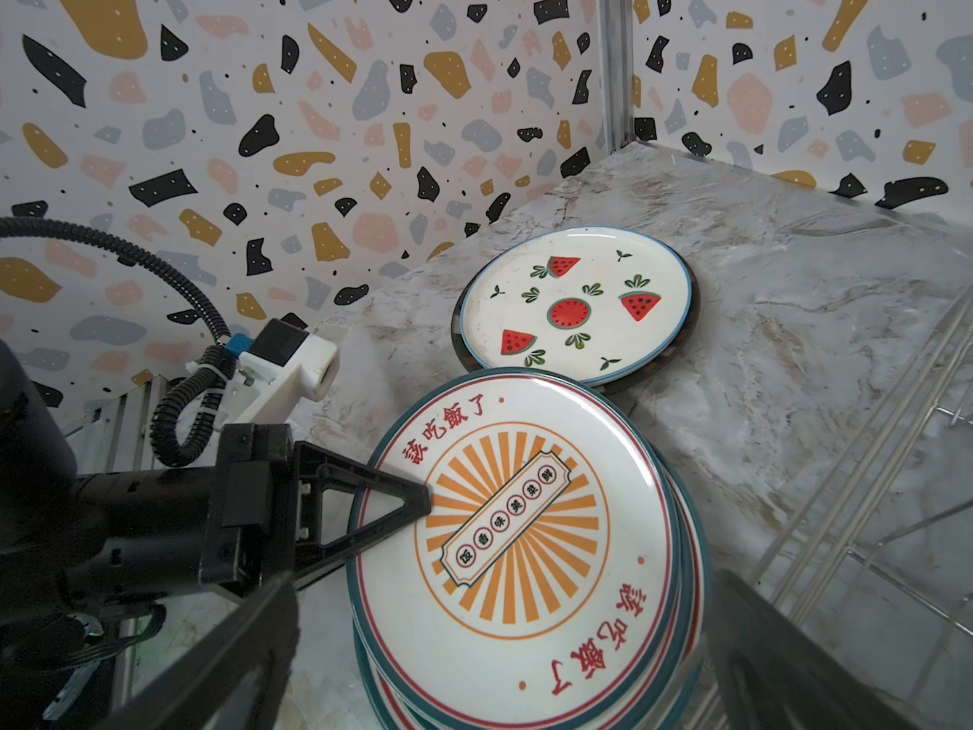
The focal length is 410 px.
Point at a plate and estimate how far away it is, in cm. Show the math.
Position in the image: (580, 303)
Opposite edges: (469, 284), (686, 320)
Size in the image = √((686 − 469)² + (320 − 284)²) = 220 px
Physical size ≈ 21.1 cm
Distance from the camera = focal length × physical size / size in the image = 410 × 21.1 / 220 = 39.3 cm
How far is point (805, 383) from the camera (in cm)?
30.1
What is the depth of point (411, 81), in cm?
50.2
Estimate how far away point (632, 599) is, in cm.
20.6
